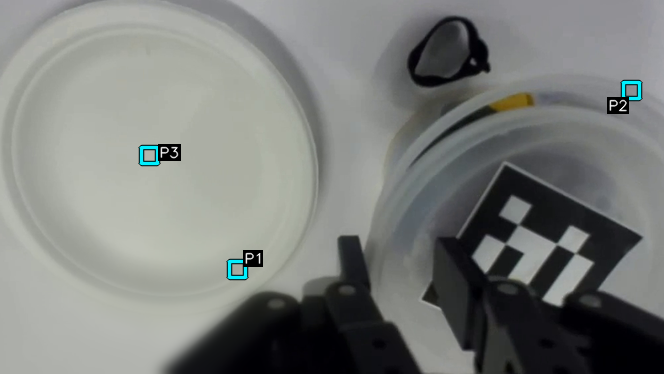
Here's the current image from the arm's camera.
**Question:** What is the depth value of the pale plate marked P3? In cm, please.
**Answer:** 22.3 centimetres from the camera.

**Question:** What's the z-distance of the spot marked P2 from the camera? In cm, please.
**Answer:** Around 23.1 centimetres.

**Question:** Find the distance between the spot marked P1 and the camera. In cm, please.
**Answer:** Approximately 24.0 centimetres.

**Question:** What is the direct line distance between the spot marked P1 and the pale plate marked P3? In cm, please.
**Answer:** Roughly 7.0 centimetres in a straight line.

